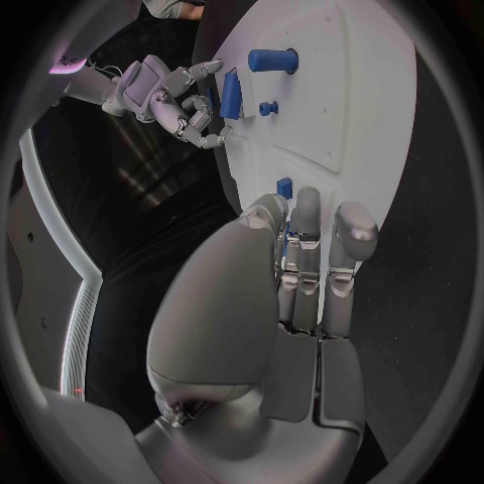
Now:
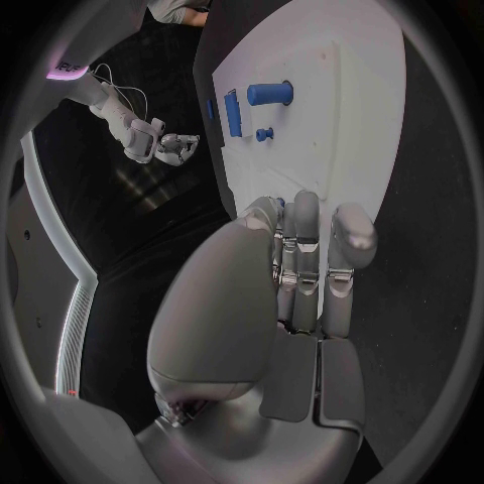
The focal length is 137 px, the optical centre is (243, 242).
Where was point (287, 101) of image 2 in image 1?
[292, 69]
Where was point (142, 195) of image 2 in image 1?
[145, 191]
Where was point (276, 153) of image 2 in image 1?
[282, 129]
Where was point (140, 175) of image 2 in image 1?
[142, 172]
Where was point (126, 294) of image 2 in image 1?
[130, 292]
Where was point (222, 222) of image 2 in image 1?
[225, 216]
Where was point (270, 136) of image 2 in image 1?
[275, 111]
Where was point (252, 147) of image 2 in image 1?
[255, 128]
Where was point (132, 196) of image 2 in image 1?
[134, 193]
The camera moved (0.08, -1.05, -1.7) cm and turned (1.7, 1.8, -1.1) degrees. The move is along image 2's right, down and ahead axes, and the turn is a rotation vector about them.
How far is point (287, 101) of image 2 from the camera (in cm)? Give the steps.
Same point in image 1: (292, 69)
Lens distortion: too large to triangulate
Depth ≈ 9.8 cm
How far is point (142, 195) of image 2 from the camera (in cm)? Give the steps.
Same point in image 1: (145, 191)
Lens distortion: too large to triangulate
Depth ≈ 95.4 cm
